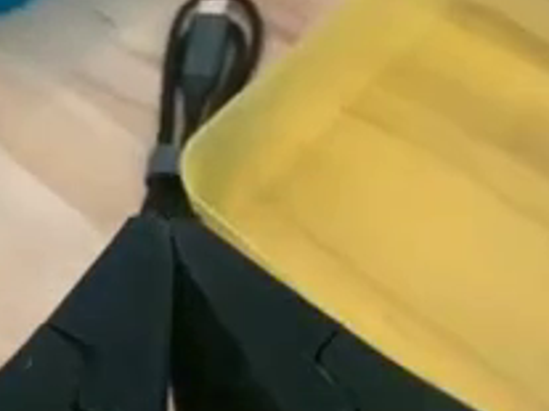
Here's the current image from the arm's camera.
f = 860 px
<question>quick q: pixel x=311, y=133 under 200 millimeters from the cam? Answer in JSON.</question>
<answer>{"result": false}</answer>
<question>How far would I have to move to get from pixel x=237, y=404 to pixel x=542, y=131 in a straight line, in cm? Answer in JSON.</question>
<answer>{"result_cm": 33.9}</answer>
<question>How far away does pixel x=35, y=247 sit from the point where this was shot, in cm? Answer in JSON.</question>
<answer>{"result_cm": 37.4}</answer>
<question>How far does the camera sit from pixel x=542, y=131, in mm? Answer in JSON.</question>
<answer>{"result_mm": 390}</answer>
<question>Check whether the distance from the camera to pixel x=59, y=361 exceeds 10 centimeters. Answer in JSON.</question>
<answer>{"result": false}</answer>
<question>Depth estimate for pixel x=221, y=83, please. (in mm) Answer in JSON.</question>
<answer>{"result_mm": 397}</answer>
